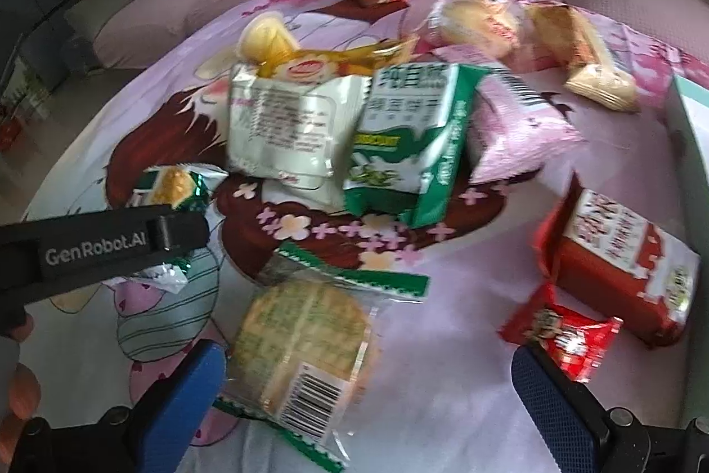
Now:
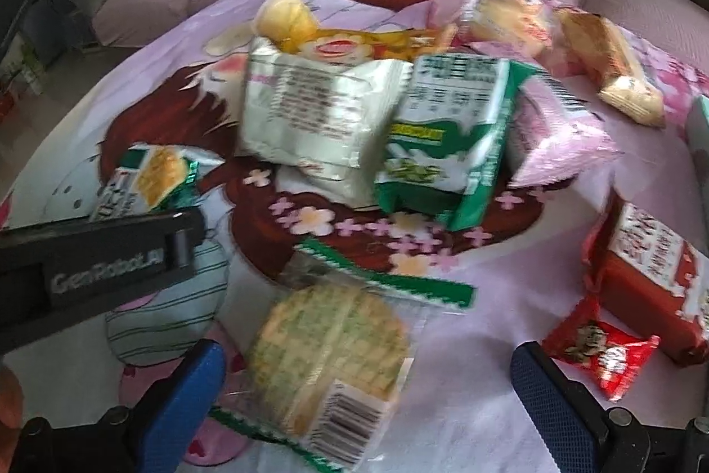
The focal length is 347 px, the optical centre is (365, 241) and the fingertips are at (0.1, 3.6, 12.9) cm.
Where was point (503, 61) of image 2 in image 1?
[453, 66]
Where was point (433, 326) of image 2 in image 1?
[393, 314]
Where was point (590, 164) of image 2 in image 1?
[551, 155]
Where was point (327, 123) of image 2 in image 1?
[298, 138]
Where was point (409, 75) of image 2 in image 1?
[368, 88]
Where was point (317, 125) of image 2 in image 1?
[290, 141]
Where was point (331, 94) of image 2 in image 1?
[300, 113]
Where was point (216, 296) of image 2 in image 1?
[210, 297]
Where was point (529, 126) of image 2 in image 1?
[486, 124]
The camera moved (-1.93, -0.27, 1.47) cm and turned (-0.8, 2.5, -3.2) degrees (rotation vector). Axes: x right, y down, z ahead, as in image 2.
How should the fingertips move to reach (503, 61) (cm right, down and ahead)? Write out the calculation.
Match in image 1: (453, 66)
Lens distortion: too large to triangulate
Estimated depth ≈ 11.7 cm
Right of the camera ≈ 5.5 cm
Down from the camera ≈ -7.1 cm
From the fingertips = (right, down, depth) - fingertips = (5.5, -7.1, 11.7) - (0.1, 3.6, 12.9) = (5.4, -10.7, -1.2) cm
Between the fingers? no
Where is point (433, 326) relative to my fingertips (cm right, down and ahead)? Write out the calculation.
Match in image 1: (393, 314)
Lens distortion: small
Without the rotation = (393, 314) rotated by (0.8, -2.5, 3.2) degrees = (374, 310)
Parallax in x = 374 - 433 = -59 px
Pixels from centre = 374 - 365 = 9 px
Depth = (focal length * move right - pixels from centre * move ahead) / parallax = (347 * (-1.93) - 9 * 1.47) / (-59) = (-669.71 - 13.23) / (-59) = -682.94 / (-59) = 11.6 cm
Right of the camera ≈ 2.4 cm
Down from the camera ≈ 3.0 cm
From the fingertips = (right, down, depth) - fingertips = (2.4, 3.0, 11.6) - (0.1, 3.6, 12.9) = (2.3, -0.6, -1.3) cm
Between the fingers? maybe
